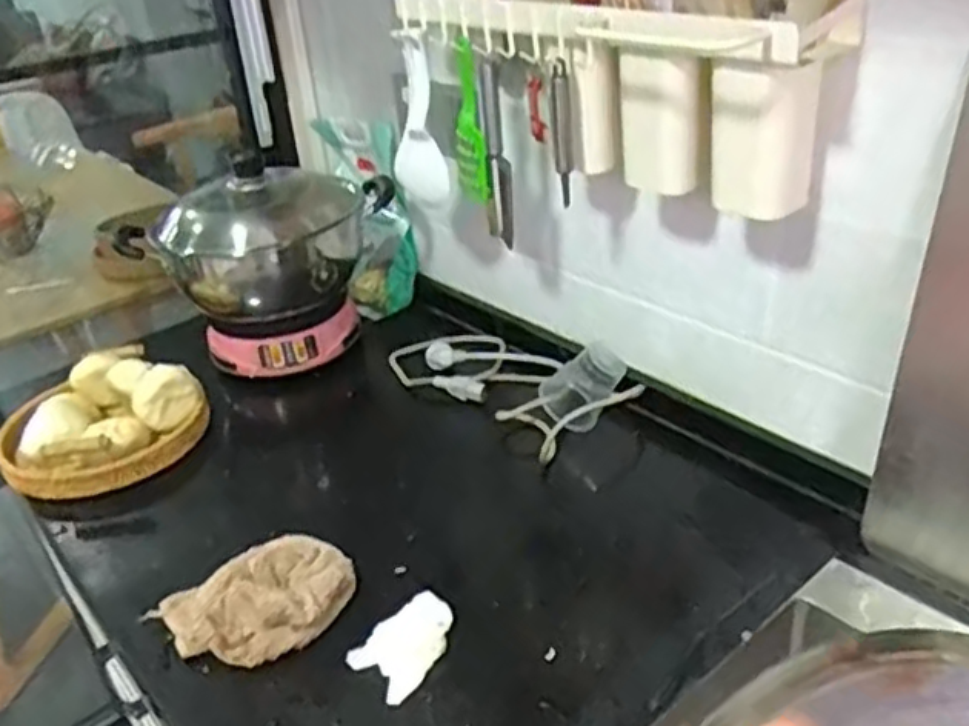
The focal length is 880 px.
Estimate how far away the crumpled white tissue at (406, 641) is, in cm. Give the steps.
Edge pixels: (432, 591), (353, 670)
True span ≈ 9.1 cm
Span in the image = sqrt((432 - 353)^2 + (670 - 591)^2) = 112 px
Distance from the camera = focal length * true span / span in the image = 880 * 9.1 / 112 = 71.5 cm
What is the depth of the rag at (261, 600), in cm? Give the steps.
Edge pixels: (179, 657), (348, 556)
True span ≈ 17.1 cm
Span in the image = sqrt((348 - 179)^2 + (657 - 556)^2) = 197 px
Distance from the camera = focal length * true span / span in the image = 880 * 17.1 / 197 = 76.4 cm
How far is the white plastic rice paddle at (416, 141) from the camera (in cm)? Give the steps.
Edge pixels: (402, 30), (436, 206)
True span ≈ 19.5 cm
Span in the image = sqrt((436 - 402)^2 + (206 - 30)^2) = 179 px
Distance from the camera = focal length * true span / span in the image = 880 * 19.5 / 179 = 95.9 cm
